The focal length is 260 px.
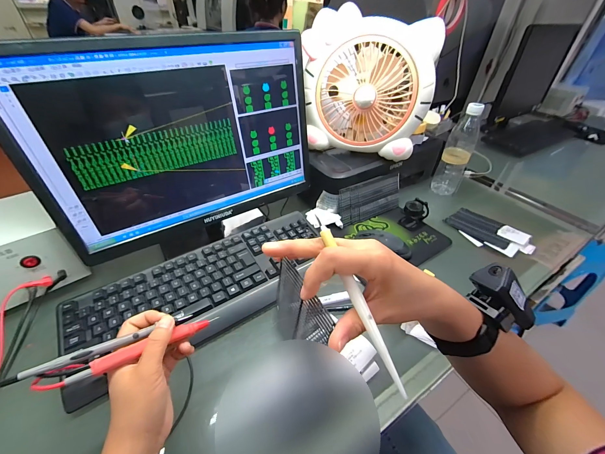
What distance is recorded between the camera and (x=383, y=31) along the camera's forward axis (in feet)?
1.547

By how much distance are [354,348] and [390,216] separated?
36.9 cm

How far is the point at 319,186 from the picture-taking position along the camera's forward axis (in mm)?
583

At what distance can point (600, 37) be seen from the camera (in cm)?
137.2

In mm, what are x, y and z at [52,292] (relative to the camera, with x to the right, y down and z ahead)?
(-419, 110, 436)

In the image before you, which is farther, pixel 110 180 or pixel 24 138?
pixel 110 180

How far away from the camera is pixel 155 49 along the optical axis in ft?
1.156

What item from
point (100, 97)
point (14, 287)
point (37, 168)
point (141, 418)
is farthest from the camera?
point (100, 97)

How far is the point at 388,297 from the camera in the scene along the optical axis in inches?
8.22

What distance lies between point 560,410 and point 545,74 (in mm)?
1365

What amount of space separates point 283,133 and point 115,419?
474 mm

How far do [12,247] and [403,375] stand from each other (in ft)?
1.963

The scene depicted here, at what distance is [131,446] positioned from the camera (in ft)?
0.756

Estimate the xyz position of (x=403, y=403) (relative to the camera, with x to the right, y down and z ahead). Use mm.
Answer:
(134, 231, 341)

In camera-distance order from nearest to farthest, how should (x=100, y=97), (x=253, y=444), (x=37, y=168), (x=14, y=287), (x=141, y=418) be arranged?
(x=141, y=418) < (x=253, y=444) < (x=37, y=168) < (x=14, y=287) < (x=100, y=97)

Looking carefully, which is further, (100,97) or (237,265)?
(100,97)

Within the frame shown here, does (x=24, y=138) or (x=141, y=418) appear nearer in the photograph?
(x=141, y=418)

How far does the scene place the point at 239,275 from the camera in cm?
44.7

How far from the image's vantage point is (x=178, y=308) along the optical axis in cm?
39.8

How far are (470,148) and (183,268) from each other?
28.27 inches

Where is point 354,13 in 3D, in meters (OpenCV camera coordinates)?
(0.094, -0.381, 0.463)

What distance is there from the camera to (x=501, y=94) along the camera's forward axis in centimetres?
97.4

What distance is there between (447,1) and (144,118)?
3.021 feet
